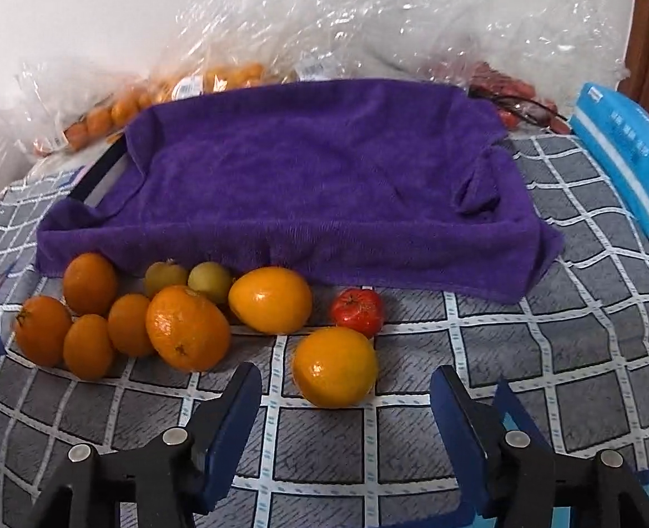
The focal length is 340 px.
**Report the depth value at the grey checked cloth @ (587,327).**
14 centimetres

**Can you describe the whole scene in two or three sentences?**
Assorted fruit, mostly orange and round, sits on a checked cloth in front of a bunched purple cloth. Behind it are clear plastic bags, some holding orange items, and a blue package is at the right edge. Two dark gripper fingers reach in from the bottom of the view.

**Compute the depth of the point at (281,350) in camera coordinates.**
16 centimetres

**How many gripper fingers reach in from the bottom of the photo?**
There are two gripper fingers.

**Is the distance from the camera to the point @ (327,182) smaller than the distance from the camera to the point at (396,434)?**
nope

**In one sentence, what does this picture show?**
It shows a gripper's view of various fruits on a checked cloth, with a purple cloth and clear plastic bags behind them.

